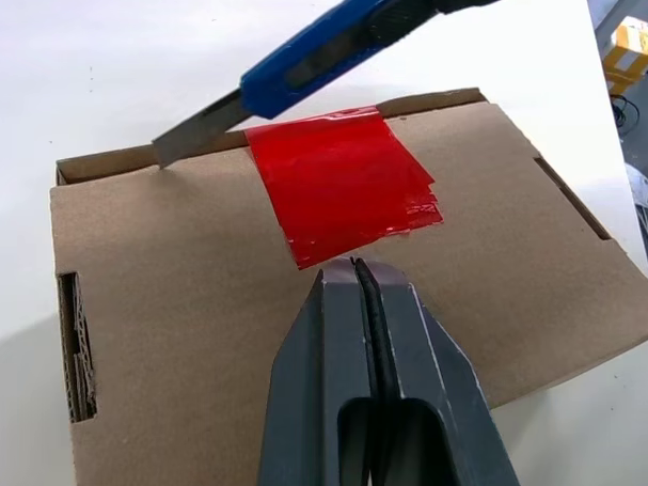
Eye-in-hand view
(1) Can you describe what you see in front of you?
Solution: A flat brown cardboard box lies on a white surface, with a piece of shiny red tape stuck over part of its edge. A blue utility knife with its blade out is above the box's far edge. My dark gripper points towards the box from the bottom of the view.
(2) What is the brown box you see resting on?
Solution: The brown box is resting on a white surface.
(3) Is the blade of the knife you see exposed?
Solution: Yes, it's exposed.
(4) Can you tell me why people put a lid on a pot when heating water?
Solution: A lid traps heat and steam, so the water boils sooner.
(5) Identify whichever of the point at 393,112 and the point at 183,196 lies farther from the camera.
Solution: the point at 393,112
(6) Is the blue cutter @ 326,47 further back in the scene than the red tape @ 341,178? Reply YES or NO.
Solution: NO
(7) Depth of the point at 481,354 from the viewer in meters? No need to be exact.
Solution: 0.10 m
